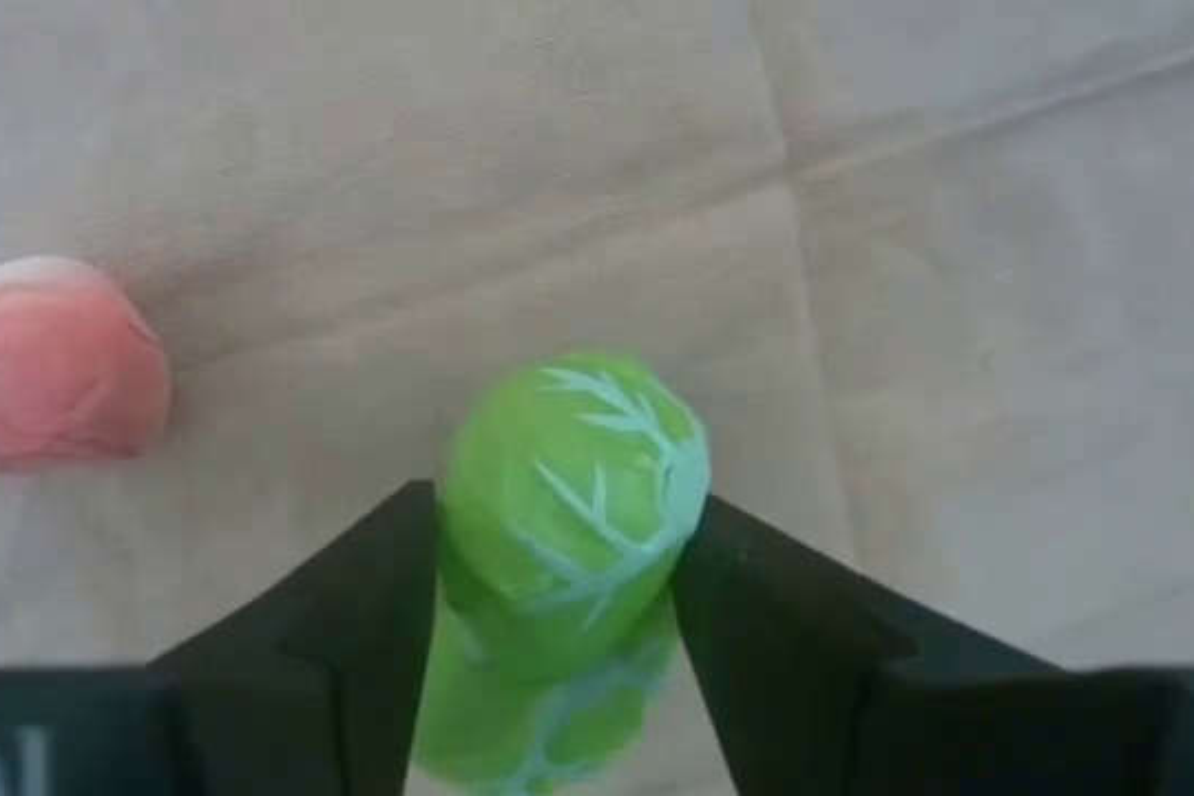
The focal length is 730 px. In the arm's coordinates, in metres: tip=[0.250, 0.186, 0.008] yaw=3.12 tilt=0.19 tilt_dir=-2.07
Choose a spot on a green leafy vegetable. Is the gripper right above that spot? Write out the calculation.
Green leafy vegetable: pixel (569, 520)
Where the gripper would land: (568, 520)
Offset right in the image ≈ -0.003 m
Offset up in the image ≈ 0.007 m
Image right, in the arm's axes = (cos(yaw), sin(yaw)) = (cos(3.12), sin(3.12)) = (-1.000, 0.022)
Image up, in the arm's axes = (-sin(yaw), cos(yaw)) = (-0.022, -1.000)
Move = offset right × image right + offset up × image up = -0.003 × (-1.000, 0.022) + 0.007 × (-0.022, -1.000) = (0.003, -0.007) m
Goal = tip + move = (0.250, 0.186) + (0.003, -0.007) = (0.253, 0.179) m
Distance to move = √(0.003² + (-0.007)²) = 0.008 m
Lined up (within 0.02 m)? 0.008 < 0.02, so yes
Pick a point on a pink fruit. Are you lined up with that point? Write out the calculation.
Pink fruit: pixel (25, 363)
Where the gripper would land: (568, 520)
Offset right in the image ≈ -0.070 m
Offset up in the image ≈ 0.027 m
Image right, in the arm's axes = (cos(yaw), sin(yaw)) = (cos(3.12), sin(3.12)) = (-1.000, 0.022)
Image up, in the arm's axes = (-sin(yaw), cos(yaw)) = (-0.022, -1.000)
Move = offset right × image right + offset up × image up = -0.070 × (-1.000, 0.022) + 0.027 × (-0.022, -1.000) = (0.069, -0.029) m
Goal = tip + move = (0.250, 0.186) + (0.069, -0.029) = (0.319, 0.157) m
Distance to move = √(0.069² + (-0.029)²) = 0.075 m
Lined up (within 0.02 m)? 0.075 ≥ 0.02, so no
